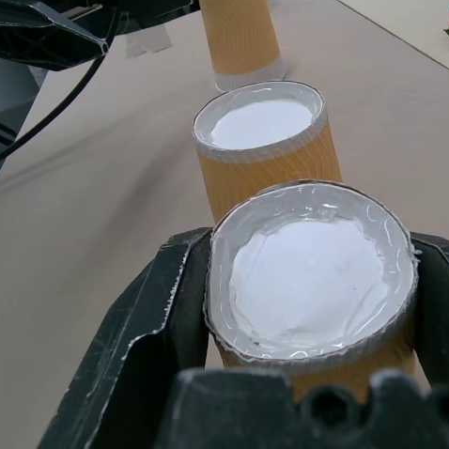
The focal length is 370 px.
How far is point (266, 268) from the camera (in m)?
0.087
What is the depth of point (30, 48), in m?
0.153
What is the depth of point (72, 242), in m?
0.234
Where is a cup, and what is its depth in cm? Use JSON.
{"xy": [261, 136], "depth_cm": 13.4}
